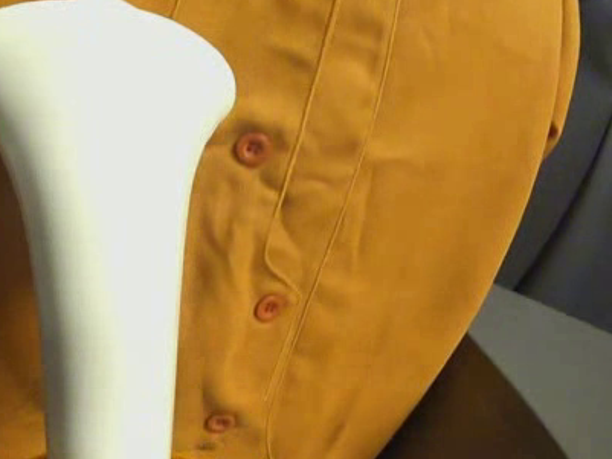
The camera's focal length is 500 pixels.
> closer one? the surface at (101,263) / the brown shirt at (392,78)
The surface at (101,263) is closest.
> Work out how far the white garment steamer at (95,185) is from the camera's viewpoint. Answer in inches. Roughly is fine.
Its depth is about 4in.
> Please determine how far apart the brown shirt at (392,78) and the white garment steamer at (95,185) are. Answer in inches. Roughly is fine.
Best guess: 6in.
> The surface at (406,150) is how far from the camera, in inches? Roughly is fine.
Maybe 9in.
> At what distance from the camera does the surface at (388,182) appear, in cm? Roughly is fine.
That's 23cm.
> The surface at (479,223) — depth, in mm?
Depth: 257mm.
